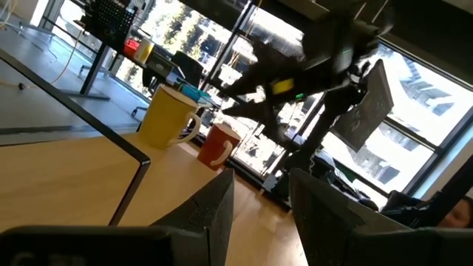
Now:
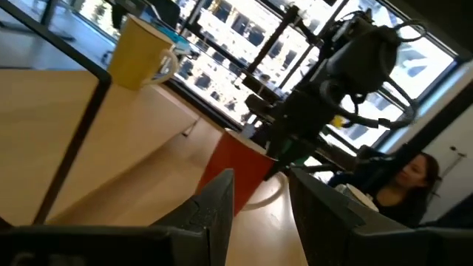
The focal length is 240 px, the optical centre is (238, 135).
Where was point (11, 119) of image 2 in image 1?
[60, 186]
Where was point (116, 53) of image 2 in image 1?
[147, 117]
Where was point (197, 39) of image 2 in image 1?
[218, 91]
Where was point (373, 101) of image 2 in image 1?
[399, 141]
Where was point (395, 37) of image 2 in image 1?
moved
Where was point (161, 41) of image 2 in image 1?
[187, 106]
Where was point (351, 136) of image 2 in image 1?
[381, 179]
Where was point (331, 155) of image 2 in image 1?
hidden
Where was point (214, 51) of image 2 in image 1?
[234, 101]
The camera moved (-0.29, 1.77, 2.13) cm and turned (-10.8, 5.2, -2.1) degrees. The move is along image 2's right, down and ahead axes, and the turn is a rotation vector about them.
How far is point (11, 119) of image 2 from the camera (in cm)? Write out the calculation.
Same point in image 1: (60, 186)
Lens distortion: small
With the camera's turn undone = (60, 186) rotated by (10.8, -5.2, 2.1) degrees = (27, 135)
Parallax in x = 27 − 11 = 16 px
Pixels from centre = 27 − 238 = -211 px
Depth = (focal length × move right − pixels from centre × move ahead) / parallax = (240 × (-0.29) − (-211) × 2.13) / 16 = (-69.6 − (-449.43)) / 16 = 379.83 / 16 = 23.7 cm
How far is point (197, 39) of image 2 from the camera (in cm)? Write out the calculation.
Same point in image 1: (218, 91)
Lens distortion: small
With the camera's turn undone = (218, 91) rotated by (10.8, -5.2, 2.1) degrees = (197, 40)
Parallax in y = 40 − 39 = 1 px, too small to triangulate
Estimated depth ≈ 317.0 cm
